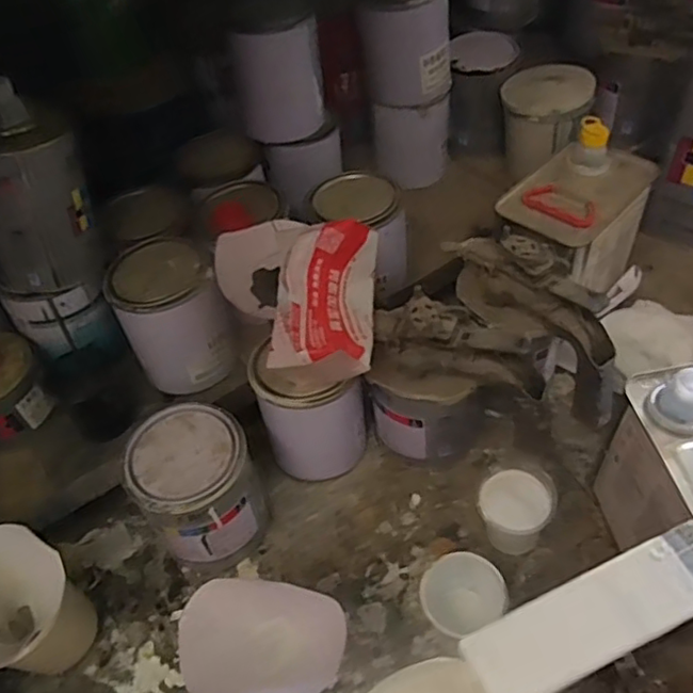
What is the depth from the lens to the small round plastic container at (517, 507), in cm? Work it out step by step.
Edge pixels: (517, 469), (517, 555)
Physical span across the view ≈ 8.1 cm
Span in pixels = 555 − 469 = 86 px
Focal length ≈ 660 px
Depth = focal length × physical span / span in pixels = 660 × 8.1 / 86 = 62.2 cm
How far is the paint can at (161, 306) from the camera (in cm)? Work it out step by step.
Edge pixels: (140, 243), (212, 387)
Physical span across the view ≈ 17.0 cm
Span in pixels = √((212 − 140)² + (387 − 243)²) = 161 px
Depth = focal length × physical span / span in pixels = 660 × 17.0 / 161 = 69.7 cm
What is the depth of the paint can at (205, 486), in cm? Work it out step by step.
Edge pixels: (197, 402), (198, 569)
Physical span across the view ≈ 15.7 cm
Span in pixels = √((198 − 197)² + (569 − 402)²) = 167 px
Depth = focal length × physical span / span in pixels = 660 × 15.7 / 167 = 62.0 cm
